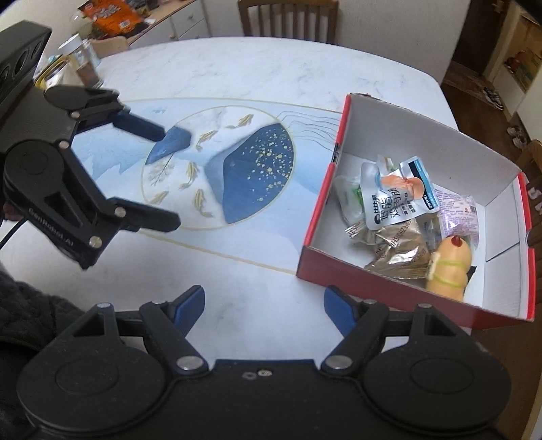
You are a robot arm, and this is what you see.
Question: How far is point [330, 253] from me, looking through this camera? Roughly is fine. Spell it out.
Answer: Thirty centimetres.

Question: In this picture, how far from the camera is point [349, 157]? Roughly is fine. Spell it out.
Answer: Thirty-five centimetres.

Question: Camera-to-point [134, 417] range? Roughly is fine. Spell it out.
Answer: Four centimetres.

